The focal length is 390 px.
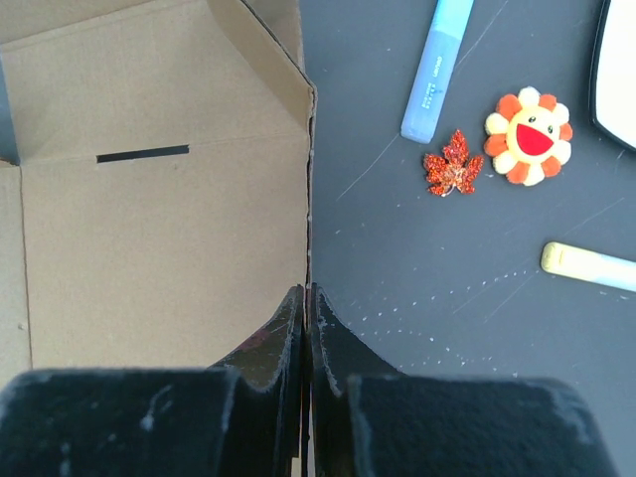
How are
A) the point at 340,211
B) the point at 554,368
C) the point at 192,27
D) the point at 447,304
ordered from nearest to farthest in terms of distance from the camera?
the point at 192,27
the point at 340,211
the point at 447,304
the point at 554,368

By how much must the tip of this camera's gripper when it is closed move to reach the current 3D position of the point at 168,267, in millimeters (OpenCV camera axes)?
(-85, -5, 82)

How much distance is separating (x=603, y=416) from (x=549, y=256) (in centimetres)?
15.4

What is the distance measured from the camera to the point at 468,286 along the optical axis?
0.290 meters

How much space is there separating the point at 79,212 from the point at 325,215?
0.152 metres

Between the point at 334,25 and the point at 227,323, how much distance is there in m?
0.205

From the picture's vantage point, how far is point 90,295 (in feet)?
0.766

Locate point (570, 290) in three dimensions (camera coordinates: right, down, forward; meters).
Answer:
(0.204, 0.039, 0.311)

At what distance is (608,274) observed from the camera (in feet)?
0.999

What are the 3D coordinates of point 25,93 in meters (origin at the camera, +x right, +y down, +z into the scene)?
(-0.172, -0.087, 0.227)

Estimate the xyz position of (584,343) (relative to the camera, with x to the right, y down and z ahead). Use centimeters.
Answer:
(22.0, 8.4, 31.7)

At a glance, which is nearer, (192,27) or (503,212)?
(192,27)

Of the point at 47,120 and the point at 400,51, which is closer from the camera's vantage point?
the point at 47,120

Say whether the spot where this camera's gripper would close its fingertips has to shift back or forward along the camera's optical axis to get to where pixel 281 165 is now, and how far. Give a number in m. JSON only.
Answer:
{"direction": "forward", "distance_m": 0.074}

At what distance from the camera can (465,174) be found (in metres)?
0.277

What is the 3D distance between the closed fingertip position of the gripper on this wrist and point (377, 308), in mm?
137

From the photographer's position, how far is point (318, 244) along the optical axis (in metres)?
0.264

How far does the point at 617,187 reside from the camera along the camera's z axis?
12.47 inches

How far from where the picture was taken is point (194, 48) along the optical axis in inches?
8.79

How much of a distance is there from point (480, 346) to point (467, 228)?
91mm

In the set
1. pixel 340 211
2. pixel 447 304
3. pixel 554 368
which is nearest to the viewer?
pixel 340 211

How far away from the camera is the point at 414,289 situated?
281mm

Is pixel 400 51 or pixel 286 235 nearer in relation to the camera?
pixel 286 235

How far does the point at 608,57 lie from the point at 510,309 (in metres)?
0.203

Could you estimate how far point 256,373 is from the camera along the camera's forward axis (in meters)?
0.073

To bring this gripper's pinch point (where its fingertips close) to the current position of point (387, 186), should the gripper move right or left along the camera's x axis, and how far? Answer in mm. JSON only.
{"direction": "right", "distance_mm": 52}

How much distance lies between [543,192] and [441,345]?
14.3 centimetres
